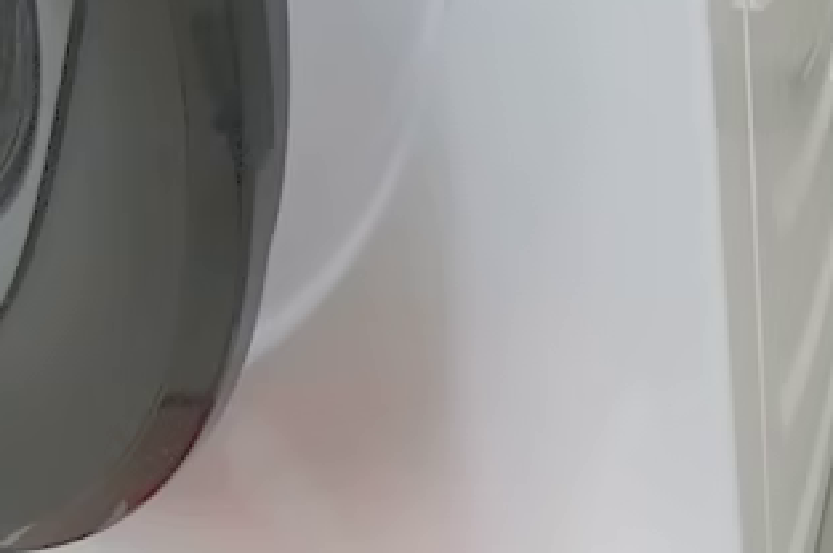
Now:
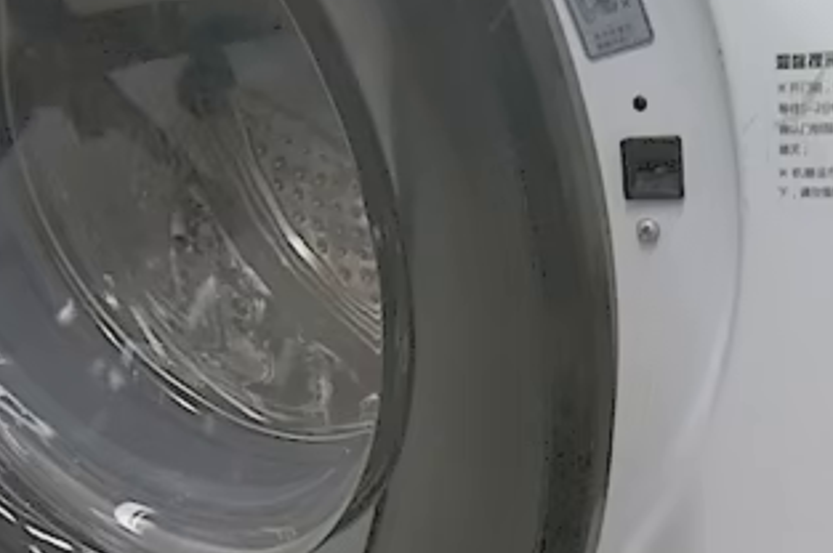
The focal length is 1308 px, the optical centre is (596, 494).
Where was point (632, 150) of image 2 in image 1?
out of view
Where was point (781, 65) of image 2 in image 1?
out of view
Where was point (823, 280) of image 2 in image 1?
out of view
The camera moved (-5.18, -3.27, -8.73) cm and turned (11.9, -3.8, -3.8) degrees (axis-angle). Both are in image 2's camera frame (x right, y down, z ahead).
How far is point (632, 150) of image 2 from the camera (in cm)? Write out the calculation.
In image 1: out of view, so can't triangulate
Depth ≈ 45.4 cm
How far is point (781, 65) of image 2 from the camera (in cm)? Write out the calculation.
In image 1: out of view, so can't triangulate
Depth ≈ 40.9 cm
